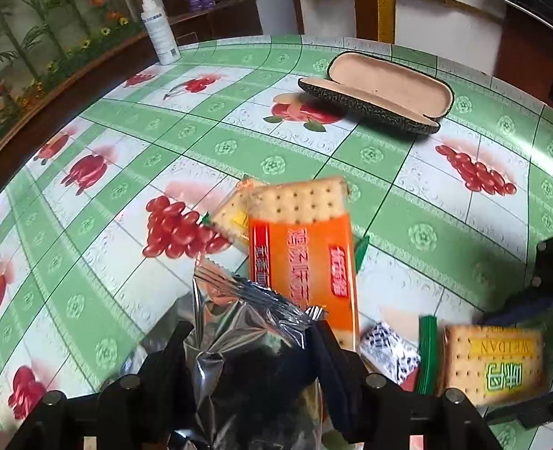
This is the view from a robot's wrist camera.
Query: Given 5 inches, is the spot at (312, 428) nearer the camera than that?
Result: Yes
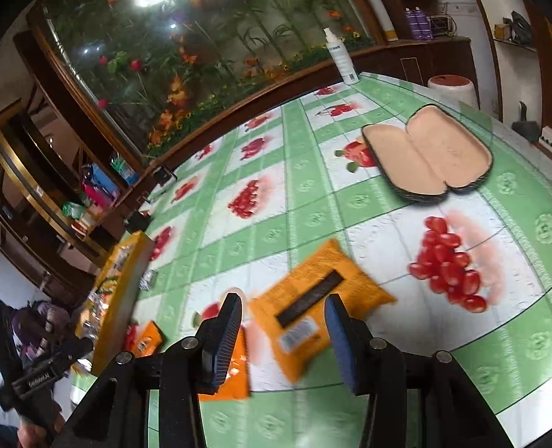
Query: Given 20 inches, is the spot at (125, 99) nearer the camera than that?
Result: No
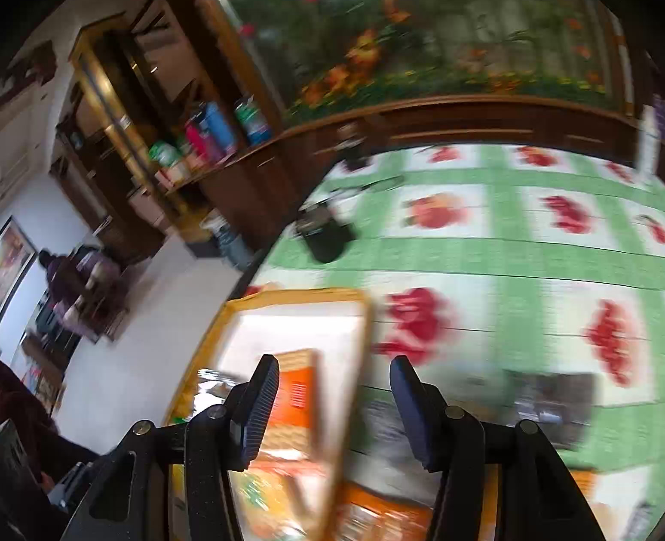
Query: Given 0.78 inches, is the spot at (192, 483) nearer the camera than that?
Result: No
